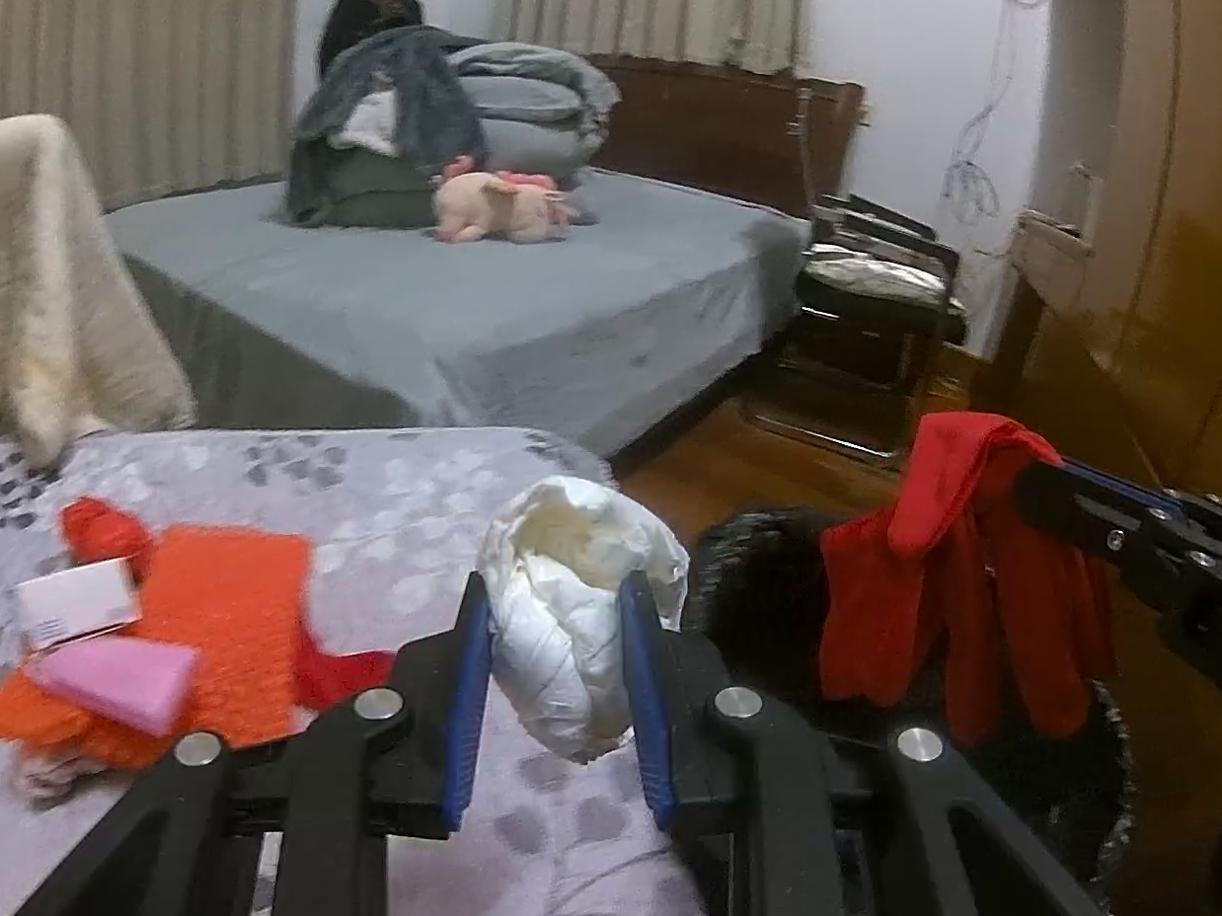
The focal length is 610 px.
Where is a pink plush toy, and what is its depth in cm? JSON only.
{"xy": [519, 207], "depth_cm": 123.6}
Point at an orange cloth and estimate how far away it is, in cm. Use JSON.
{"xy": [223, 590], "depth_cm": 25.5}
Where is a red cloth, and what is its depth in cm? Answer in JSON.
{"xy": [903, 569], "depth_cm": 16.2}
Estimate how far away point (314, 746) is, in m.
0.068
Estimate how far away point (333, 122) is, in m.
1.233
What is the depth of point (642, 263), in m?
1.207
